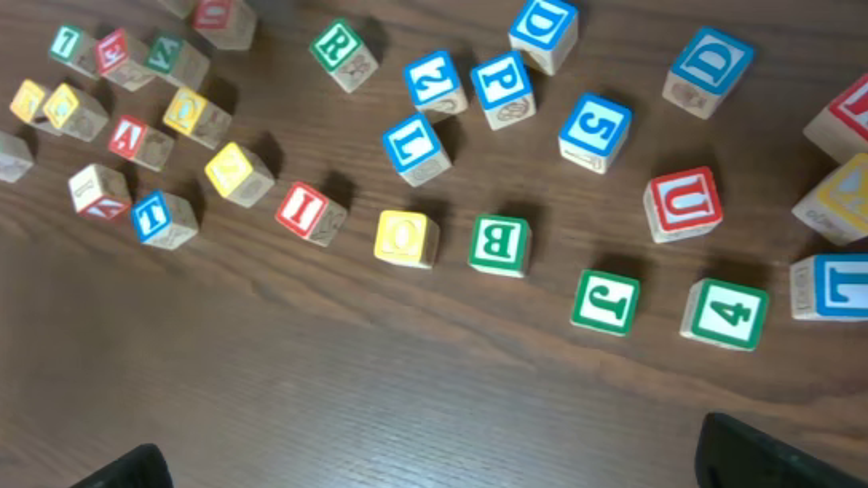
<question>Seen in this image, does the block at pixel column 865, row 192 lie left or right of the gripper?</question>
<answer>Right.</answer>
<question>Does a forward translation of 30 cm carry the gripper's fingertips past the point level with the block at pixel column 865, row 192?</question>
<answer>Yep.</answer>
